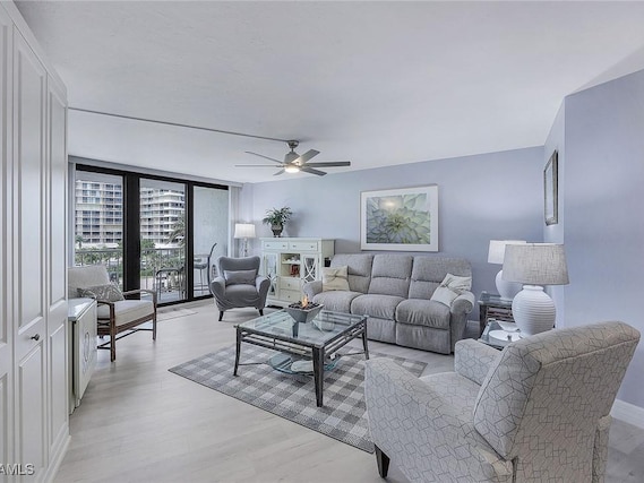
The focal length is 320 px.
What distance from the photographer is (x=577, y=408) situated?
120 centimetres

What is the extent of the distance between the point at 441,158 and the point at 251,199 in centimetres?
373

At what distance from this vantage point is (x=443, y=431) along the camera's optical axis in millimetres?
1289

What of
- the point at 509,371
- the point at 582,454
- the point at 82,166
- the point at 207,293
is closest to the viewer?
the point at 509,371

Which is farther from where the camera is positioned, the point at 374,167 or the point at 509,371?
the point at 374,167

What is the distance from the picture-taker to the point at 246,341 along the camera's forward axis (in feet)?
9.39

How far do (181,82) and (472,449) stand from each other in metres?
2.61

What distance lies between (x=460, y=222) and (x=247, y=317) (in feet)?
11.1

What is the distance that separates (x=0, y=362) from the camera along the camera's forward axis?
3.82ft

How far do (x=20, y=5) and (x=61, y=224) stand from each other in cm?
107

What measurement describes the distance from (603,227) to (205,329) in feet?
14.0

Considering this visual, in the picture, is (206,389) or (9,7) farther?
(206,389)

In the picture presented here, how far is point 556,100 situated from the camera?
252 cm

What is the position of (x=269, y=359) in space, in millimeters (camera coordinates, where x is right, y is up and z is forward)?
(-511, -1149, 3148)

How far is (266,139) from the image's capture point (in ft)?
11.6

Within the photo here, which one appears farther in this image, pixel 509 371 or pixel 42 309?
pixel 42 309

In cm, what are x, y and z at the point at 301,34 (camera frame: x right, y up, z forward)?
(-11, 108, 168)

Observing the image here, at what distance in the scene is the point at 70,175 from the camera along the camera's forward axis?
4219mm

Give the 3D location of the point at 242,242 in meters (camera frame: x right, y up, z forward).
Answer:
(-1.61, -0.02, 6.51)

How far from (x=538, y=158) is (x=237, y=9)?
374 centimetres

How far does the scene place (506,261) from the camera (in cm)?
228

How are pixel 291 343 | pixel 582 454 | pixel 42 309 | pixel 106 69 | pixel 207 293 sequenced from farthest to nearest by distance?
1. pixel 207 293
2. pixel 291 343
3. pixel 106 69
4. pixel 42 309
5. pixel 582 454

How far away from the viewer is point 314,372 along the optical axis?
252 cm
